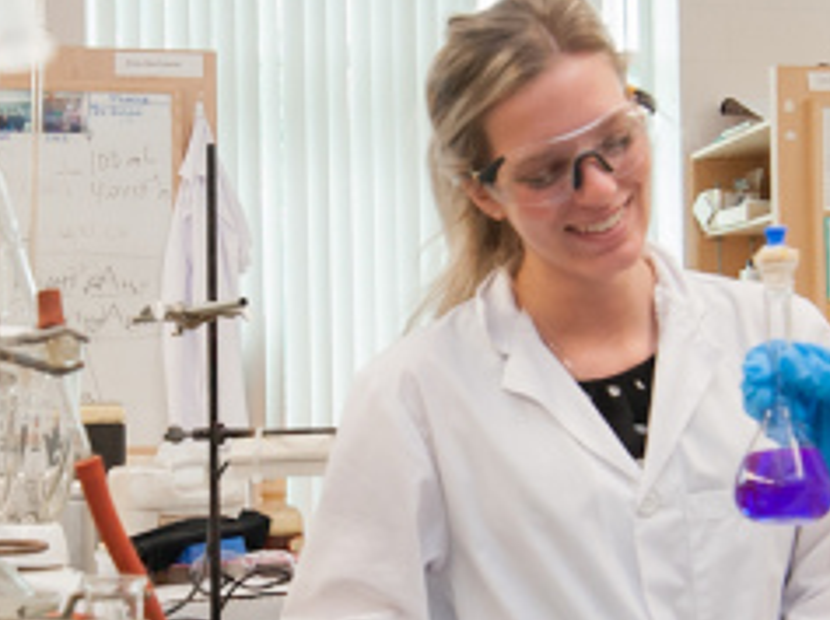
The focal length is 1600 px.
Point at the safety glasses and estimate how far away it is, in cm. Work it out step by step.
Position in the image: (576, 155)
Endpoints: (488, 190), (656, 110)
Size in pixels = sqrt((656 - 488)**2 + (190 - 110)**2) = 186 px
Physical size ~ 14.1 cm
Depth = focal length * physical size / size in pixels = 1600 * 14.1 / 186 = 121.3 cm
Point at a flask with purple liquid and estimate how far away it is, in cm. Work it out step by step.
Position in the image: (779, 439)
Endpoints: (775, 225), (786, 520)
Size in pixels = sqrt((786 - 775)**2 + (520 - 225)**2) = 295 px
Physical size ~ 18.9 cm
Depth = focal length * physical size / size in pixels = 1600 * 18.9 / 295 = 102.5 cm
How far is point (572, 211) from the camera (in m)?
1.214
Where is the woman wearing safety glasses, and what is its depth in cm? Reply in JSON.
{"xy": [572, 488], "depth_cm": 118.3}
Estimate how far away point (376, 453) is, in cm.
119.3
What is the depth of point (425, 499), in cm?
120.0
